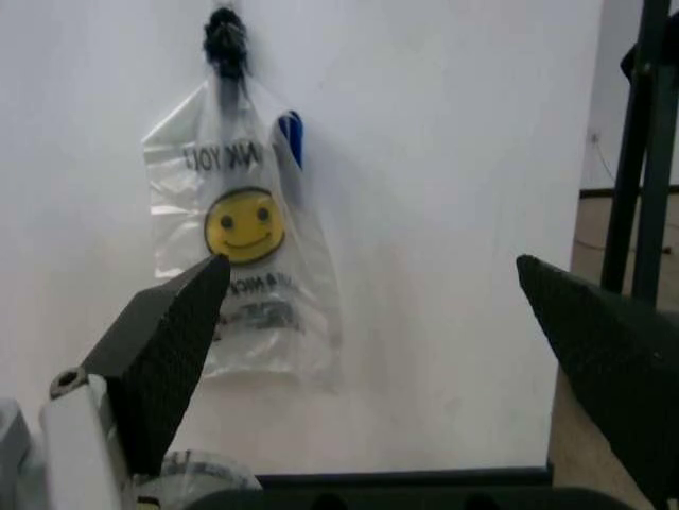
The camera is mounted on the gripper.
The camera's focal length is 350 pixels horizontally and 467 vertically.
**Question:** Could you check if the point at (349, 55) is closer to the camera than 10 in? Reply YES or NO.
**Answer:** NO

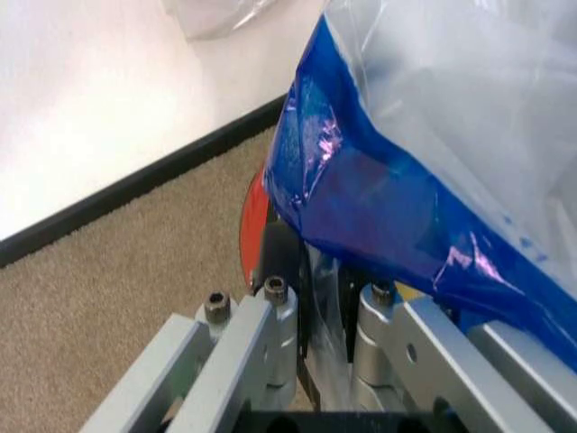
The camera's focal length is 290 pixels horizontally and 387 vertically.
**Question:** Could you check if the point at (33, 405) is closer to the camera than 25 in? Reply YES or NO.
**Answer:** YES

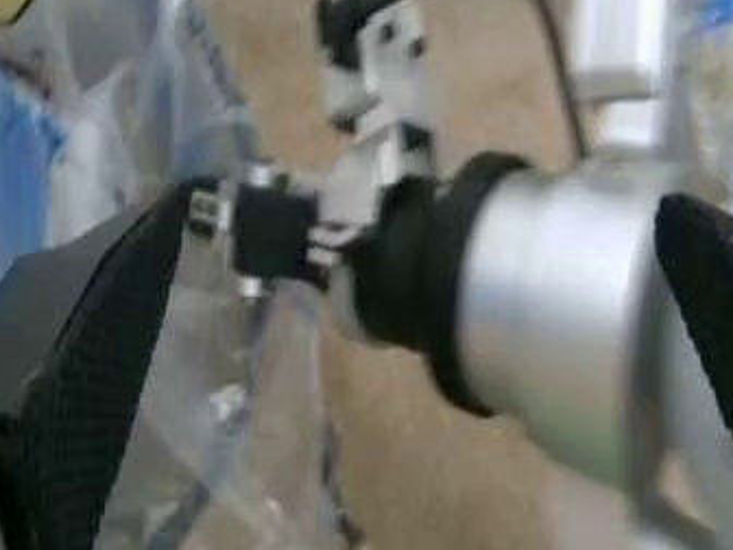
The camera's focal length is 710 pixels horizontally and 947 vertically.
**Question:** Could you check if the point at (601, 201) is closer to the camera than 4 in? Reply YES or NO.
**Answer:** NO

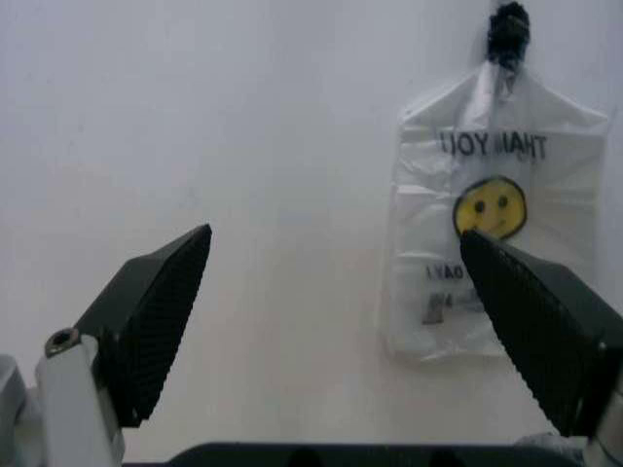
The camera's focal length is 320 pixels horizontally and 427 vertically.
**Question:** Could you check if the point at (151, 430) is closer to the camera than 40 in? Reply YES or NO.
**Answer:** YES

